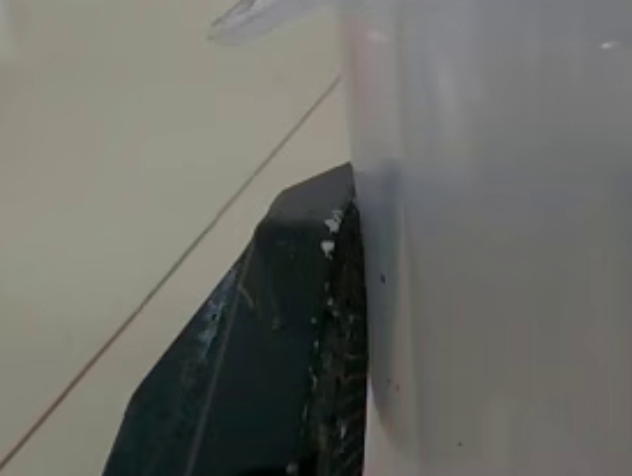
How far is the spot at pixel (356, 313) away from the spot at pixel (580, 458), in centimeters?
2.6cm

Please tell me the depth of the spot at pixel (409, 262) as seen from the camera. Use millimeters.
85mm

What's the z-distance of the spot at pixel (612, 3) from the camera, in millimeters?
70mm

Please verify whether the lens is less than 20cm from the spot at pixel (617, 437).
yes

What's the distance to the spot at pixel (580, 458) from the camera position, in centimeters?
8.8cm

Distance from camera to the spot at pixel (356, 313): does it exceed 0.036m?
yes

